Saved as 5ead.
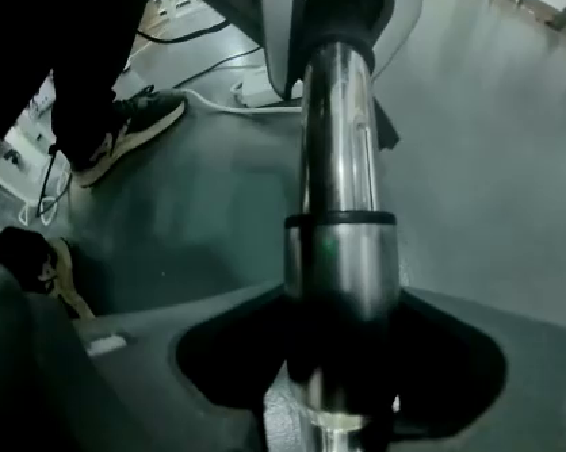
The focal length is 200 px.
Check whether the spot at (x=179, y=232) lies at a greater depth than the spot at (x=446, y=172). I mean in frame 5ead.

yes

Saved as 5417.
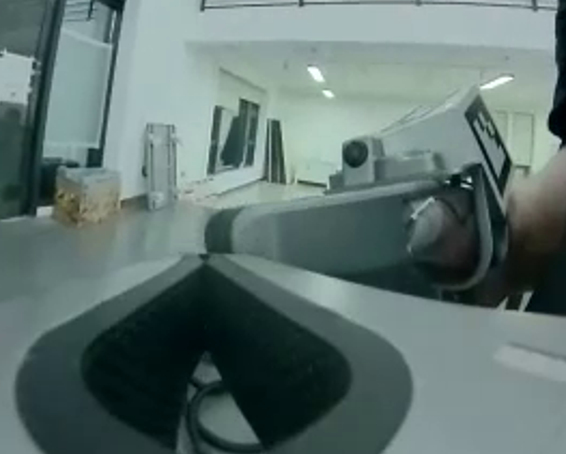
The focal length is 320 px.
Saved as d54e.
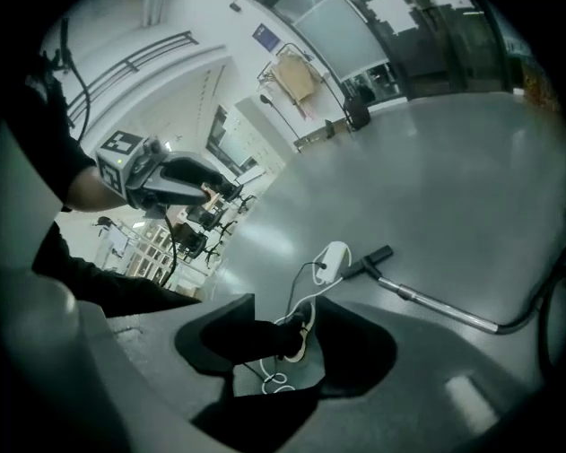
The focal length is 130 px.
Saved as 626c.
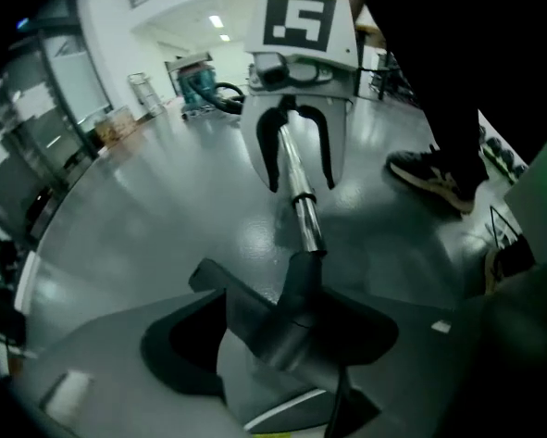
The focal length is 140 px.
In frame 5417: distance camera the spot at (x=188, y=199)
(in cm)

461.2

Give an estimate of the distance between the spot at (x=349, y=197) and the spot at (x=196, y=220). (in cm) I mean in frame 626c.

30.4

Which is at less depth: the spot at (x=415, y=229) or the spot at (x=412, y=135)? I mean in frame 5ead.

spot at (x=415, y=229)

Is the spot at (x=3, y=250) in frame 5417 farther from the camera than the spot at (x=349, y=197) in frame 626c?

yes

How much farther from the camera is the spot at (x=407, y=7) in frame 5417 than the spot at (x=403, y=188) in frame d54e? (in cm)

251.3

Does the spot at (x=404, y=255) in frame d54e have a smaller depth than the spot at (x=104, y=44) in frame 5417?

yes

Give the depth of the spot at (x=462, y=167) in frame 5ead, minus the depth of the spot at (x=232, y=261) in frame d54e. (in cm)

-124.7

